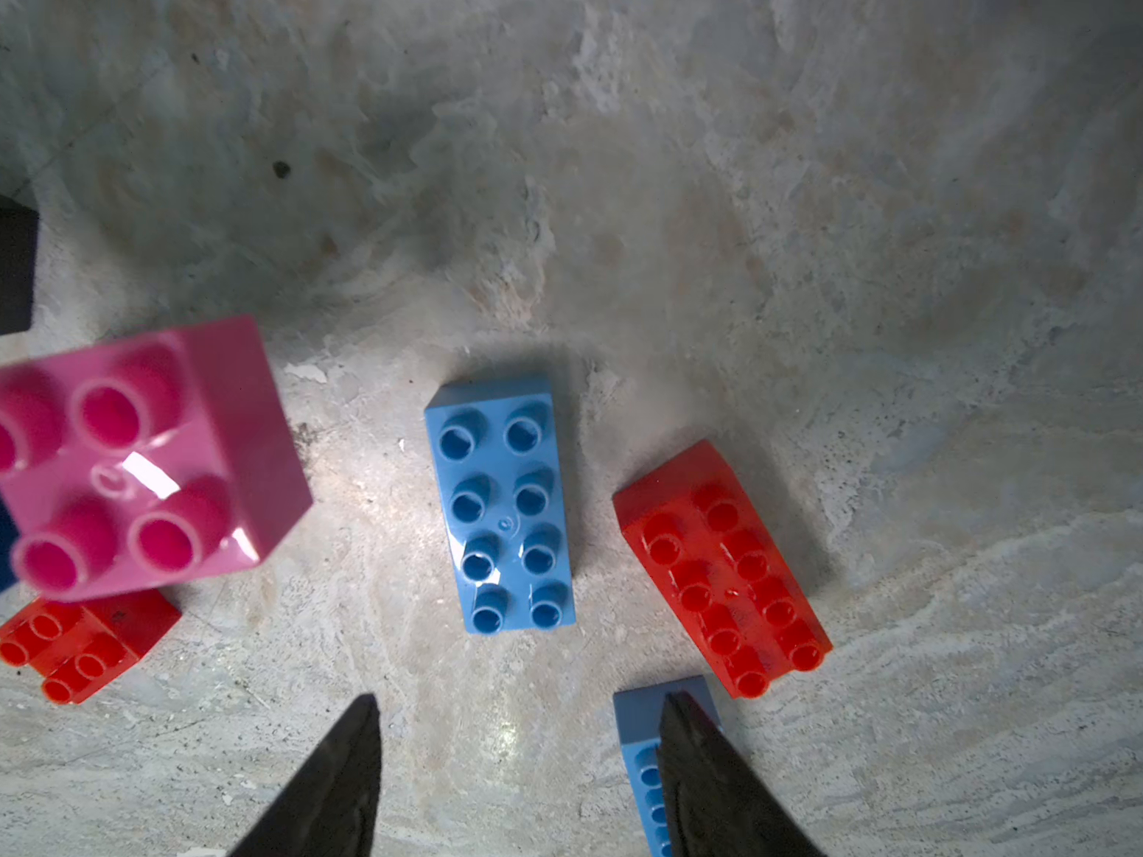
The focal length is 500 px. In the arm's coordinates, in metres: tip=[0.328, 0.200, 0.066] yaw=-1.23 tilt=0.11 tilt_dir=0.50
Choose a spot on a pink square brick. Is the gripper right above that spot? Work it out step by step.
Pink square brick: at (128, 443)
Spot straight below the gripper: (519, 582)
Offset right in the image ≈ -0.050 m
Offset up in the image ≈ 0.058 m
Image right, in the arm's axes = (cos(yaw), sin(yaw)) = (cos(-1.23), sin(-1.23)) = (0.334, -0.942)
Image up, in the arm's axes = (-sin(yaw), cos(yaw)) = (0.942, 0.334)
Move = offset right × image right + offset up × image up = -0.050 × (0.334, -0.942) + 0.058 × (0.942, 0.334) = (0.038, 0.066) m
Goal = tip + move = (0.328, 0.200) + (0.038, 0.066) = (0.366, 0.266) m
Distance to move = √(0.038² + 0.066²) = 0.076 m
Lined up (within 0.02 m)? 0.076 ≥ 0.02, so no
